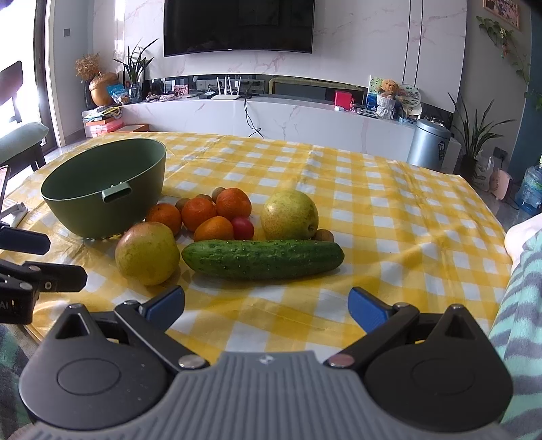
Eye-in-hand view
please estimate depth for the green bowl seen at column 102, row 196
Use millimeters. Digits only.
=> 225
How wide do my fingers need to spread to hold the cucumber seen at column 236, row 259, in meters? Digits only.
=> 0.037
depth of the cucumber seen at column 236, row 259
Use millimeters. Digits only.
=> 234
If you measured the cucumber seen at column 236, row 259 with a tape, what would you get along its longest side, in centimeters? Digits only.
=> 15.9
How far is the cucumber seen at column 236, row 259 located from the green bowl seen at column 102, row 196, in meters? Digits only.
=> 0.156
